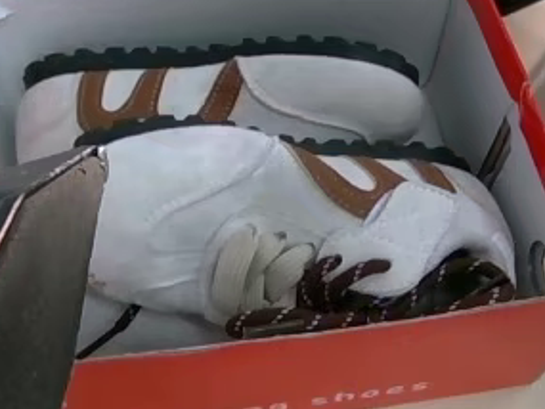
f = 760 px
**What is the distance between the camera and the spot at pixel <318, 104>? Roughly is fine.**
28 cm.

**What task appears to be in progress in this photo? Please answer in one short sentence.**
A gripper appears to be packing a pair of shoes into a box or taking them out of it.

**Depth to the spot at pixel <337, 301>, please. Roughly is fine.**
24 cm.

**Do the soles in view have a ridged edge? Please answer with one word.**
Yes

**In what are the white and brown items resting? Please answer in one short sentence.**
They are resting in an open box with a red exterior and a pale interior.

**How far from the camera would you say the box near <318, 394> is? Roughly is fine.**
26 cm.

